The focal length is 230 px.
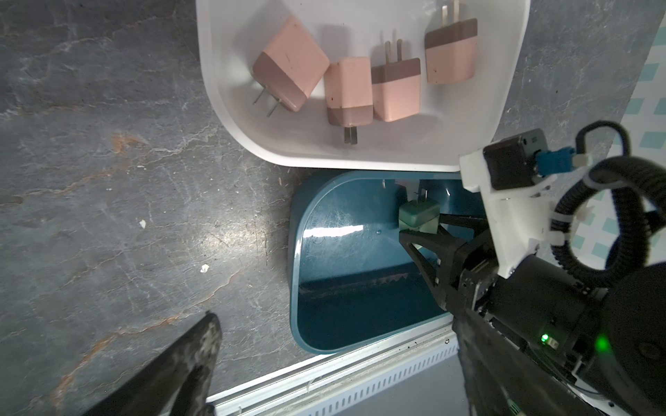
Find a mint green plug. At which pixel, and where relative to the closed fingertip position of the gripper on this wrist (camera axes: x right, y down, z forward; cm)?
[418, 213], offset (9.0, -3.9, 15.7)

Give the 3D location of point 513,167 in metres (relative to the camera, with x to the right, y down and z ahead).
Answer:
(0.123, -0.022, 0.159)

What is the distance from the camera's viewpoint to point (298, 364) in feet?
0.97

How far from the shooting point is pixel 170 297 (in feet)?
0.68

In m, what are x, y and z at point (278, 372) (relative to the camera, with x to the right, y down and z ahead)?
(-0.069, 0.195, 0.285)

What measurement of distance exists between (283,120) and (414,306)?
0.788ft

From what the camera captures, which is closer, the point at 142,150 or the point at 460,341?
the point at 460,341

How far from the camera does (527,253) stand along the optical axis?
7.12 inches

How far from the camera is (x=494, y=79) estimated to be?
0.22 meters

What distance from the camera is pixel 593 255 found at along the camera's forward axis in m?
0.53

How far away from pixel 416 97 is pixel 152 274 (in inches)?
10.83

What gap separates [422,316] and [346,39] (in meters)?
0.28

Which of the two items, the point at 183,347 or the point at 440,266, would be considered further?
the point at 440,266

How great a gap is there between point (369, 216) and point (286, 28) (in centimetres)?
18.2

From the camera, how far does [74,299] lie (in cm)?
17.9

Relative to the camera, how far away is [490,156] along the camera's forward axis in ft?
0.55

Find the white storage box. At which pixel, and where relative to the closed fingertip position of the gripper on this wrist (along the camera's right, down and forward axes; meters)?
(230, 119), offset (-0.057, -0.094, 0.033)

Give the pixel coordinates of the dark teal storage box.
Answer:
(299, 287)

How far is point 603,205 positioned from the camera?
510 mm

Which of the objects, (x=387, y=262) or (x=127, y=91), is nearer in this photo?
(x=127, y=91)
